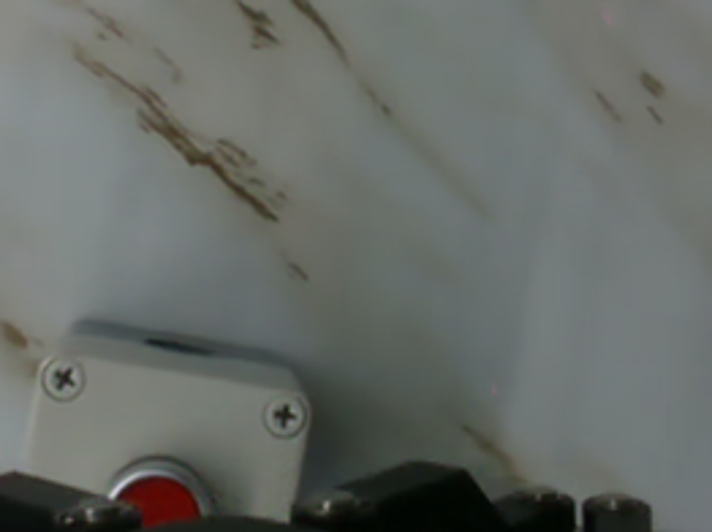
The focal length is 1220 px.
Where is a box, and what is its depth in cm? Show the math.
Pixel: (175, 397)
Edge pixels: (30, 406), (303, 455)
Span in the image = √((303 - 30)² + (455 - 406)²) = 277 px
Physical span ≈ 7.2 cm
Depth = focal length × physical span / span in the image = 1220 × 7.2 / 277 = 31.7 cm
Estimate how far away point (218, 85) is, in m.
0.41
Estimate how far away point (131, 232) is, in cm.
40.5
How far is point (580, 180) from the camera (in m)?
0.41
